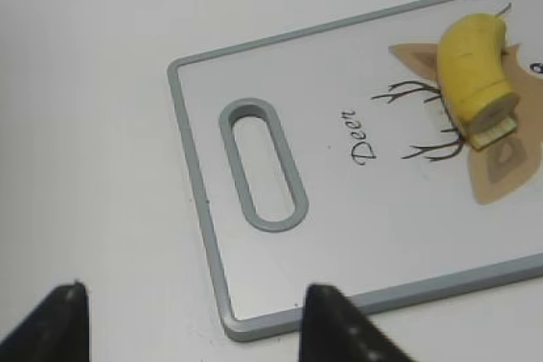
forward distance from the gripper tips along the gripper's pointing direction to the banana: 271 mm
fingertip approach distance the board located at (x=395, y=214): 237 mm
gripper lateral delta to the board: 119 mm right
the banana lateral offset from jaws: 172 mm right
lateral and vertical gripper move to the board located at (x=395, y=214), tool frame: 119 mm right and 86 mm down
